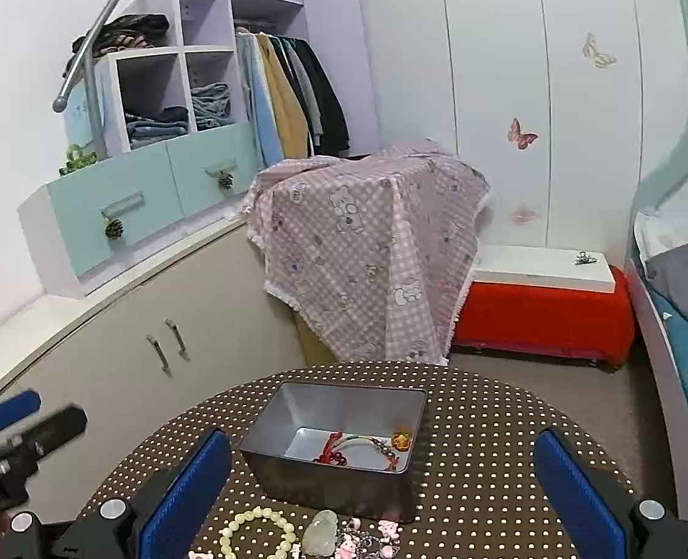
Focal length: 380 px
Operator: what is distance of pixel x=625, y=194 to the camera
Tell me briefly.
Robot: Depth: 121.5 centimeters.
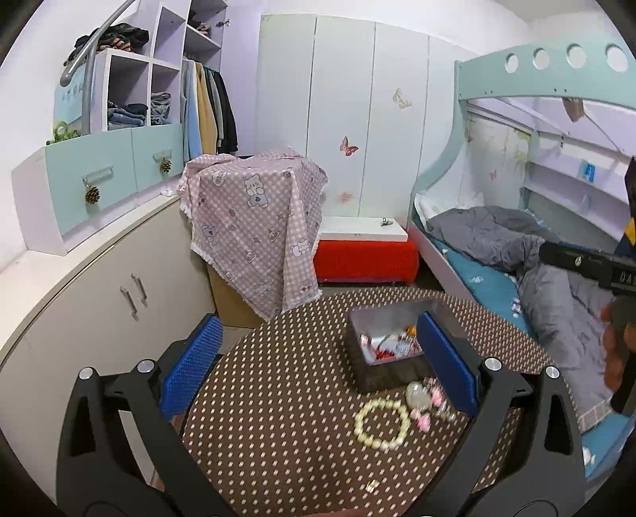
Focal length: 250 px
Operator: what is distance of pixel x=262, y=410 to the camera
Tell me briefly.
Robot: Depth: 23.7 centimeters.
